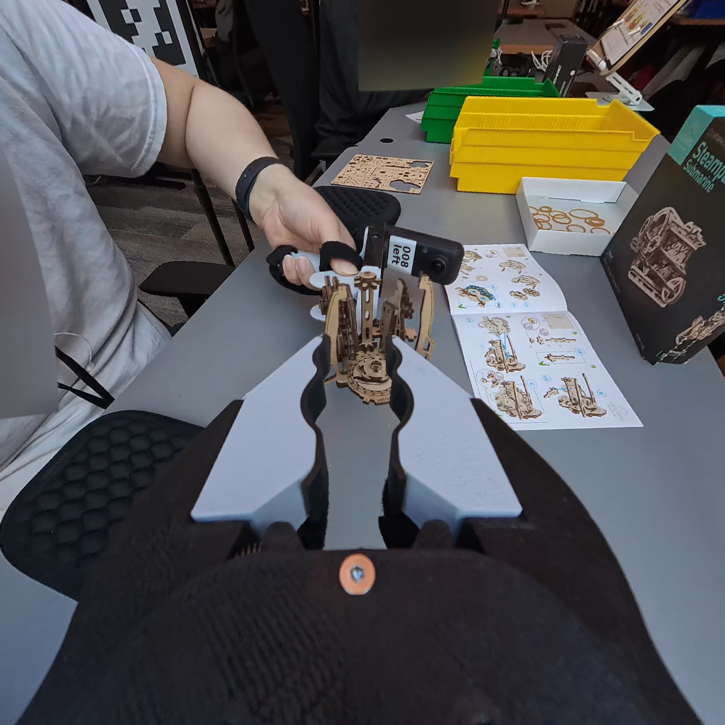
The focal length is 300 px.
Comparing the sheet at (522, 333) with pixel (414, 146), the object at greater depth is pixel (414, 146).
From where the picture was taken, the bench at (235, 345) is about 34.7 centimetres away.
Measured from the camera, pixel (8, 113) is 25.6 centimetres away.
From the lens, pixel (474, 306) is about 37.3 centimetres away.
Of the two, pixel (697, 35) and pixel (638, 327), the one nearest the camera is pixel (638, 327).
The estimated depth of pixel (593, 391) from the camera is 29.7 centimetres.
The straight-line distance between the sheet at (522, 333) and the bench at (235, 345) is 32.5 centimetres.
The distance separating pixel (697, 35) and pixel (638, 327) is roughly 458.9 centimetres.
